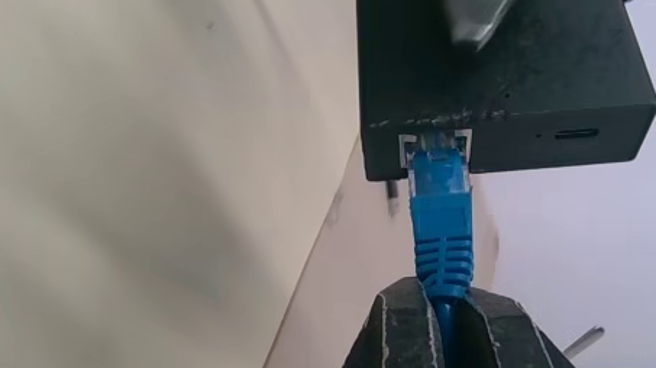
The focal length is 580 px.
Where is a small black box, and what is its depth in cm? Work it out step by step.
Location: (558, 93)
Endpoints: (359, 76), (641, 54)
Size in pixels = sqrt((641 - 359)^2 + (76 - 54)^2) = 283 px
Real size: about 5.6 cm
Depth = focal length * real size / size in pixels = 580 * 5.6 / 283 = 11.5 cm
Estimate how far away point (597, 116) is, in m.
0.108
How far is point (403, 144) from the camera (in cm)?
11.2
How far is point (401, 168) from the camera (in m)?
0.119
